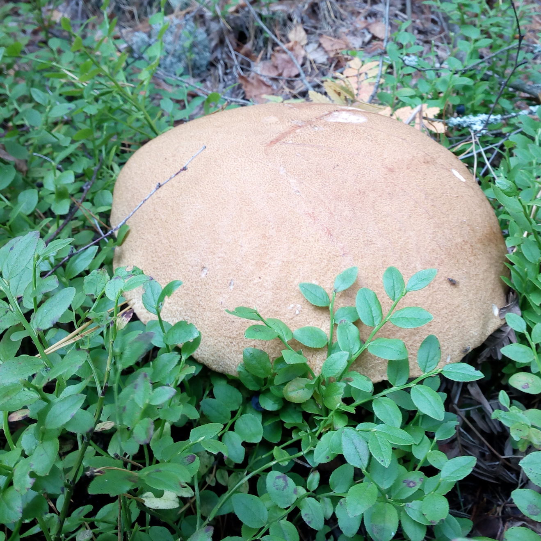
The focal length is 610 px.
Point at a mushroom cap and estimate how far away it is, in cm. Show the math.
Location: (308, 225)
Edge pixels: (115, 204), (504, 246)
Apparent span = √((504 − 115)² + (246 − 204)²) = 391 px
Actual span ≈ 20.3 cm
Distance = focal length × actual span ÷ apparent span = 610 × 20.3 ÷ 391 = 31.7 cm
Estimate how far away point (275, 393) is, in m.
0.290
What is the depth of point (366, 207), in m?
0.312
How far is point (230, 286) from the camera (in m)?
0.295
